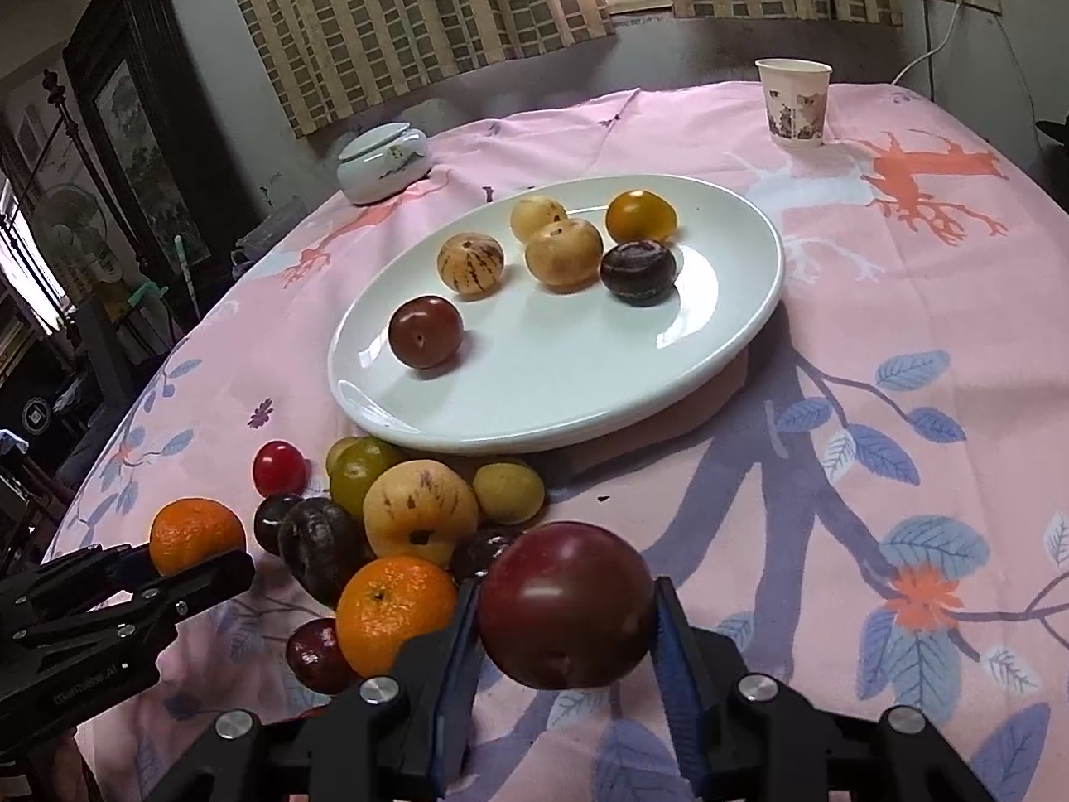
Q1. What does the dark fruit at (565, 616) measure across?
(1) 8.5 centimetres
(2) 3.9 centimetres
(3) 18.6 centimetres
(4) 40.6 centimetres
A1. 2

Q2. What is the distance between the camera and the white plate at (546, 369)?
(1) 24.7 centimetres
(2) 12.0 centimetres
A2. 1

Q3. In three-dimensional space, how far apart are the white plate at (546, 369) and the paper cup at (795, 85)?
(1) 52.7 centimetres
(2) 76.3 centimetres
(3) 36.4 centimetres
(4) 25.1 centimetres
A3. 3

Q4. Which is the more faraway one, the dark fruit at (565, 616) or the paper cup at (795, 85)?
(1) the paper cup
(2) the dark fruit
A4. 1

